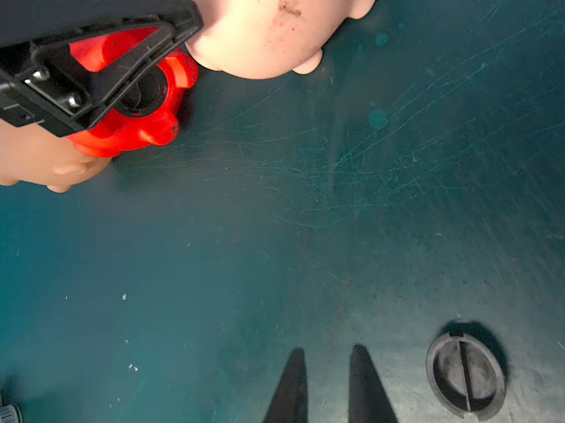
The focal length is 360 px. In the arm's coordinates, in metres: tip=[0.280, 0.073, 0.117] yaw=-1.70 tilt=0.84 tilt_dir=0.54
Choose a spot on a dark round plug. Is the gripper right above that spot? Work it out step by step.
Dark round plug: at (465, 376)
Spot straight below the gripper: (443, 311)
Offset right in the image ≈ 0.010 m
Offset up in the image ≈ -0.026 m
Image right, in the arm's axes = (cos(yaw), sin(yaw)) = (cos(-1.70), sin(-1.70)) = (-0.129, -0.992)
Image up, in the arm's axes = (-sin(yaw), cos(yaw)) = (0.992, -0.129)
Move = offset right × image right + offset up × image up = 0.010 × (-0.129, -0.992) + (-0.026) × (0.992, -0.129) = (-0.027, -0.007) m
Goal = tip + move = (0.280, 0.073) + (-0.027, -0.007) = (0.253, 0.066) m
Length of the move = √((-0.027)² + (-0.007)²) = 0.028 m
Lined up (within 0.02 m)? 0.028 ≥ 0.02, so no
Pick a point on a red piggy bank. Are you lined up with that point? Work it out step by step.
Red piggy bank: at (139, 128)
Spot straight below the gripper: (443, 311)
Offset right in the image ≈ -0.233 m
Offset up in the image ≈ 0.117 m
Image right, in the arm's axes = (cos(yaw), sin(yaw)) = (cos(-1.70), sin(-1.70)) = (-0.129, -0.992)
Image up, in the arm's axes = (-sin(yaw), cos(yaw)) = (0.992, -0.129)
Move = offset right × image right + offset up × image up = -0.233 × (-0.129, -0.992) + 0.117 × (0.992, -0.129) = (0.146, 0.216) m
Goal = tip + move = (0.280, 0.073) + (0.146, 0.216) = (0.426, 0.289) m
Length of the move = √(0.146² + 0.216²) = 0.261 m
Lined up (within 0.02 m)? 0.261 ≥ 0.02, so no
